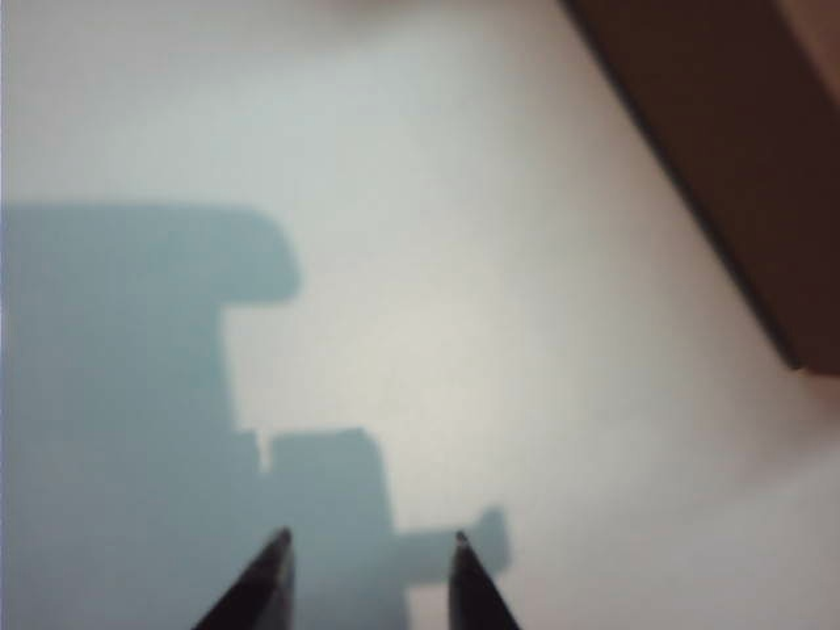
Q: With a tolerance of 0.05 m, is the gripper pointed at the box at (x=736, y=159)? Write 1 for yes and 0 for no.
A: 0
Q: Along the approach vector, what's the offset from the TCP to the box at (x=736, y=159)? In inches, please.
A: Still 4.0 in.
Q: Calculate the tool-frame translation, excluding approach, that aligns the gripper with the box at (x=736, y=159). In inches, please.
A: It's 3.7 in right and 1.5 in up.
